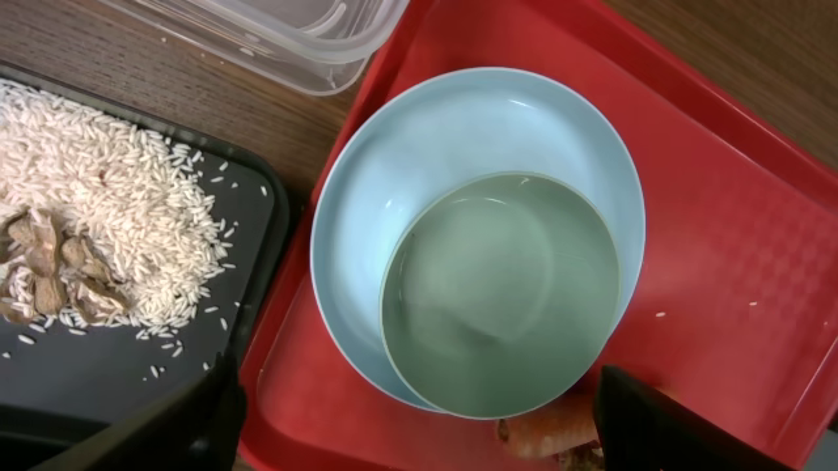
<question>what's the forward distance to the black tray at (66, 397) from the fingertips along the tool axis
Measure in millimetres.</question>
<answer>81mm</answer>
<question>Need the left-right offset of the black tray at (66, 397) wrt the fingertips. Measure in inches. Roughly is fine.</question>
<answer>left 7in</answer>
